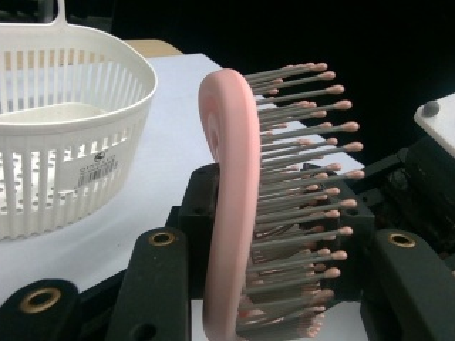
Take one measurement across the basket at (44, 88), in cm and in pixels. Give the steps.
Physical size ≈ 15.0 cm
Edges: (44, 24), (44, 230)
Apparent size = 230 - 24 = 206 px
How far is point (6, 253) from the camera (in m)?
0.198
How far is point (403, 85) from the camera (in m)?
1.132
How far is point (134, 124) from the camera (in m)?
0.209
